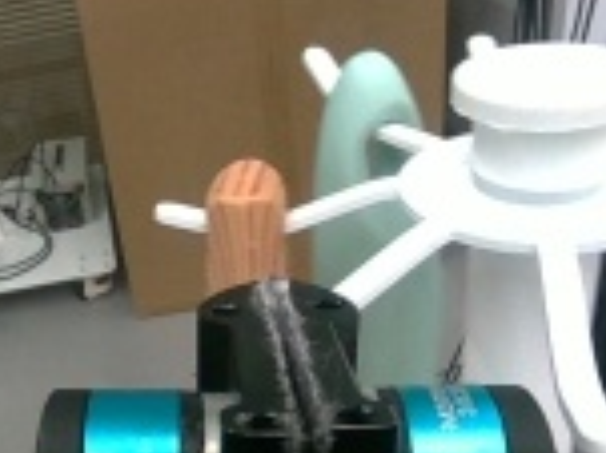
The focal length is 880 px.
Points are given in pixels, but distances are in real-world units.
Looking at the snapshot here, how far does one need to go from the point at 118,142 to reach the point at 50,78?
27.82 inches

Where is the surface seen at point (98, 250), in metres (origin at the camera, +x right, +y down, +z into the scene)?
(-0.507, 0.059, 2.114)

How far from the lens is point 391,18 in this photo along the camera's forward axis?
6.006 feet

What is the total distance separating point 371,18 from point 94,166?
0.920 m

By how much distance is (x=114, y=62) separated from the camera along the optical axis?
67.80 inches

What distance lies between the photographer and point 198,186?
188.9cm

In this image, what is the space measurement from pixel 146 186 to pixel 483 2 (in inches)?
35.81

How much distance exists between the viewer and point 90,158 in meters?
2.372

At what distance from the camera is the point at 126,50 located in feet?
5.632

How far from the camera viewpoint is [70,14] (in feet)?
7.657

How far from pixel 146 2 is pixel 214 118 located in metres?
0.275

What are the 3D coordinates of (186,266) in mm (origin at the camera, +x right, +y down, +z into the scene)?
(-266, 91, 1959)

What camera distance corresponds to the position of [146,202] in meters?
1.879

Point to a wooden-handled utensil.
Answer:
[246, 234]

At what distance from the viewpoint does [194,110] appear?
5.938 ft
